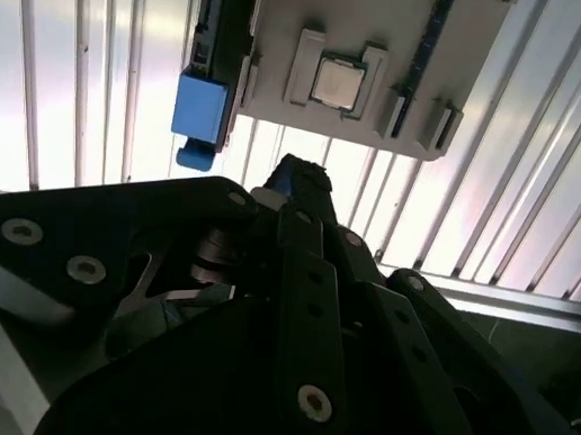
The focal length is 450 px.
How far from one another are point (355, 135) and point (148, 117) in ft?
0.547

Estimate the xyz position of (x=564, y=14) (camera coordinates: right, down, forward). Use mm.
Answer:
(197, -146, 323)

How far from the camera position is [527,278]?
17.53 inches

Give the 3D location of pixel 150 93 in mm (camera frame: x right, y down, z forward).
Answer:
(-110, -97, 344)

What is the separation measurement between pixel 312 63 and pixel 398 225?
6.70 inches

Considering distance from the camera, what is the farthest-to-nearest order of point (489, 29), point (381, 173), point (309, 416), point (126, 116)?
point (381, 173), point (126, 116), point (489, 29), point (309, 416)

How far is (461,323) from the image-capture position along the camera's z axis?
0.117 metres

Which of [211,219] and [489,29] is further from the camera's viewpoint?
[489,29]

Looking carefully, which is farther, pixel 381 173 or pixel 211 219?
pixel 381 173

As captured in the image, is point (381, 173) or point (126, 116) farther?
point (381, 173)

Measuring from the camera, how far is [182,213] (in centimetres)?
10.1

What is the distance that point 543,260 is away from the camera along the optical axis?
0.435 m

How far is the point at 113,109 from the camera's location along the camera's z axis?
0.349 meters

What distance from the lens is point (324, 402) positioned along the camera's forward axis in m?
0.069

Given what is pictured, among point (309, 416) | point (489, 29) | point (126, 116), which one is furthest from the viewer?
point (126, 116)

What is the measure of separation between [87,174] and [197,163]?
0.223 metres

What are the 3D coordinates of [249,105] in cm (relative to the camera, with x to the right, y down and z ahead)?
(-3.2, -8.7, 34.2)

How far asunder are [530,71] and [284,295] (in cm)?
34.0

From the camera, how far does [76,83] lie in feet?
1.105

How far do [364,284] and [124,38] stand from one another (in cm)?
29.7

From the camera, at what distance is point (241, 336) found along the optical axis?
0.082m

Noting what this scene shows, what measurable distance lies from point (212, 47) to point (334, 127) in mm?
183

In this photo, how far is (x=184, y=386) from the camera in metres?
0.068
